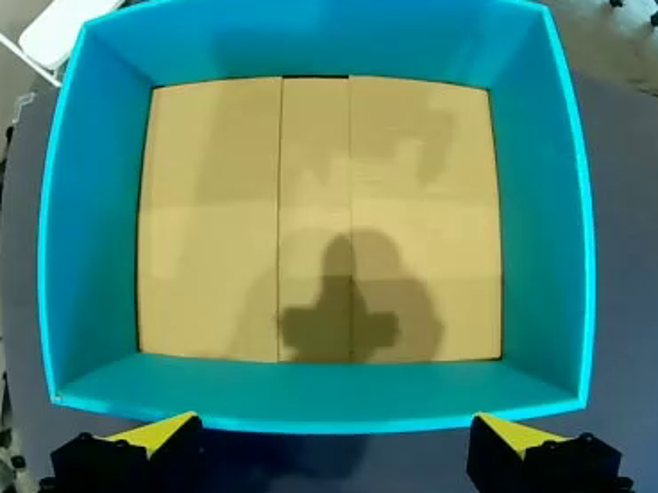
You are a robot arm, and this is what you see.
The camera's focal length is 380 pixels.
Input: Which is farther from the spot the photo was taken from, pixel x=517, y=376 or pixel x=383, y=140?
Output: Pixel x=383, y=140.
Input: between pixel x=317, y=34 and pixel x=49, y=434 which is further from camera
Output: Pixel x=49, y=434.
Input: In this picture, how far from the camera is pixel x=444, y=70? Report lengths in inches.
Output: 12.9 inches.
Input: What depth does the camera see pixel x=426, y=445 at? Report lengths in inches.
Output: 12.9 inches.
